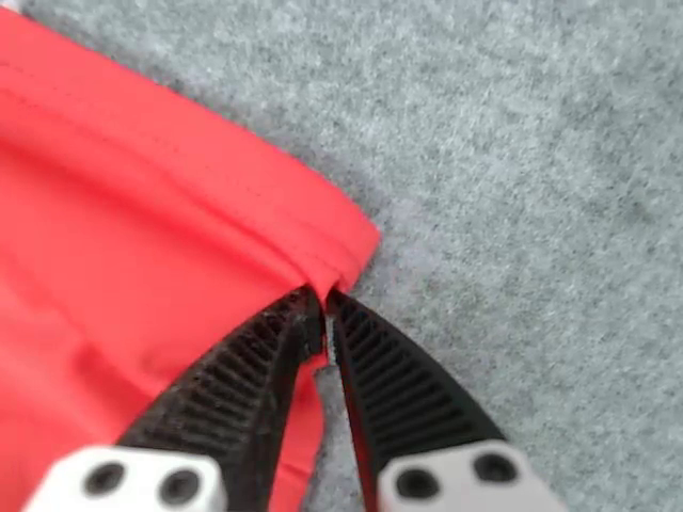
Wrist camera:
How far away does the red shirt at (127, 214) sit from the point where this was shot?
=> The red shirt at (127, 214) appears at a camera distance of 12.9cm.
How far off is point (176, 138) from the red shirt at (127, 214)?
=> The red shirt at (127, 214) and point (176, 138) sit about 2.5cm from each other.
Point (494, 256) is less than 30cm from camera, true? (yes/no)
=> yes
